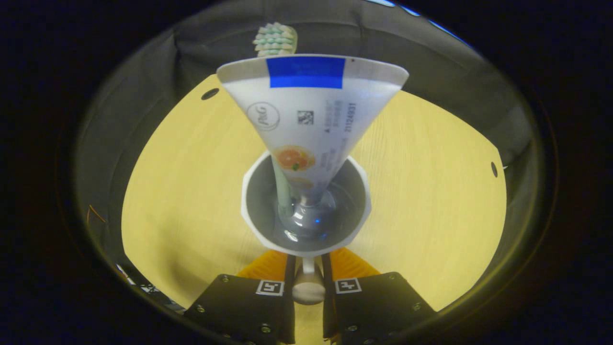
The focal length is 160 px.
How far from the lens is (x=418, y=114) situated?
236 mm

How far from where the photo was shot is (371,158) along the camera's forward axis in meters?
0.20

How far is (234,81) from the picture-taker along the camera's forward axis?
0.03 m

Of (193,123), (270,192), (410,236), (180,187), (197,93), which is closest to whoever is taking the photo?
(270,192)

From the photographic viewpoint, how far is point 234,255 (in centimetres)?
15.3

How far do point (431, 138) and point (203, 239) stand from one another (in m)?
0.43

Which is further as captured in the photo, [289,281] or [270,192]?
[270,192]

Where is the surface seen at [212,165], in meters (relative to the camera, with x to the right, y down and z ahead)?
(-0.139, -0.019, 0.195)

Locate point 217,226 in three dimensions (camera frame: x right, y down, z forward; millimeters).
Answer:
(-118, 74, 165)

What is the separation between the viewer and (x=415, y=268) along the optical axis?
0.14m

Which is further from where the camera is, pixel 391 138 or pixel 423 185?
pixel 391 138

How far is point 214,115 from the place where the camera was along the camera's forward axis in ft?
0.76

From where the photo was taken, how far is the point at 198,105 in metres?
0.25

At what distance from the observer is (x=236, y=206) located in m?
0.17

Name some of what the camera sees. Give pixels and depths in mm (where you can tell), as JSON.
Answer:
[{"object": "white cup", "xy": [251, 211], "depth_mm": 89}, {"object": "white toothpaste tube", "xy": [311, 114], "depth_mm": 36}, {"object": "toothbrush", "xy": [275, 40]}]

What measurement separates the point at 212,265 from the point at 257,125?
8.61 inches

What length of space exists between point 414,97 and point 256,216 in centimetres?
42.6

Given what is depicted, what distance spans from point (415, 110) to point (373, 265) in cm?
33.7
